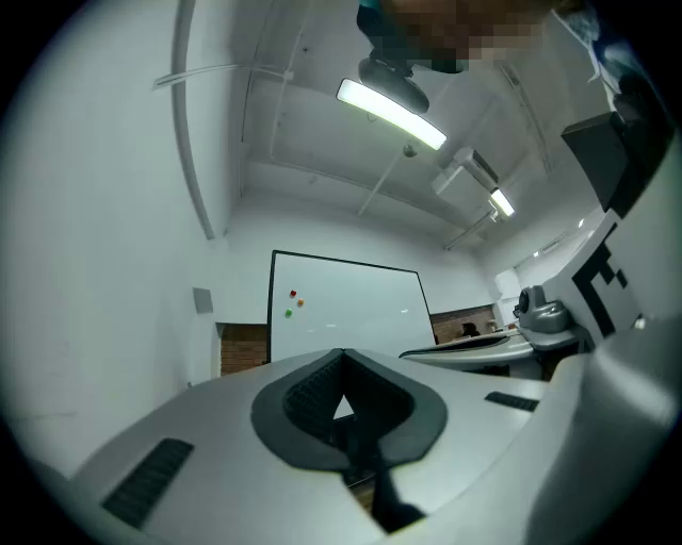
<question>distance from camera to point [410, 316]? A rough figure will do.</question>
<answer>4 ft or so.</answer>
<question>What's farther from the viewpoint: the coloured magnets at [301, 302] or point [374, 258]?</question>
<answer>Point [374, 258] is farther.</answer>
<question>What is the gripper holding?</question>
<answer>The gripper isn't holding anything.</answer>
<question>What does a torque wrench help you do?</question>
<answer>It helps you tighten a bolt to a set torque.</answer>
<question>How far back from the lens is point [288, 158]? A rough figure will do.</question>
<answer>Maybe 6 ft.</answer>
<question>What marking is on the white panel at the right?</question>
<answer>A black, blocky marker pattern</answer>
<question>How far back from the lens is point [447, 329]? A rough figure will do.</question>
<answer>I'd estimate 7 ft.</answer>
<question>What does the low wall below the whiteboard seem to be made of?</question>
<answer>Brown brick</answer>
